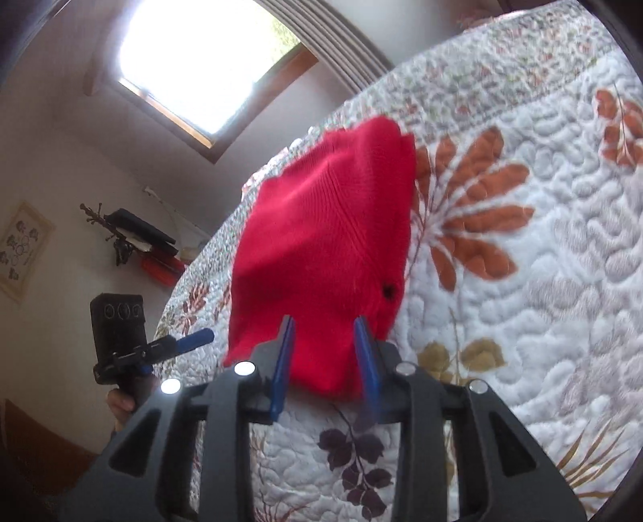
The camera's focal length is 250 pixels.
In this picture, how far from the camera is the spot at (454,372)?
(1) 10.5 centimeters (2) 2.6 centimeters (3) 5.2 centimeters
Answer: 1
Please tell me the depth of the spot at (308,394) as seen from the camera.
(1) 15.9 centimeters (2) 9.3 centimeters
Answer: 1
please estimate depth for the spot at (449,353)
(1) 6.0 centimeters (2) 11.2 centimeters
Answer: 2
For this image, determine the depth of the spot at (163,184).
(1) 67.4 centimeters (2) 114.7 centimeters (3) 195.2 centimeters
Answer: 3
How far back from the lens is the spot at (491,254)?
(1) 22.2 centimeters (2) 11.9 centimeters
Answer: 2
What's the camera depth reading for the spot at (419,121)?
(1) 29.1 centimeters (2) 19.2 centimeters
Answer: 2
the depth at the spot at (298,102)?
(1) 289.5 centimeters (2) 144.9 centimeters (3) 1155.4 centimeters (4) 578.4 centimeters
Answer: 2
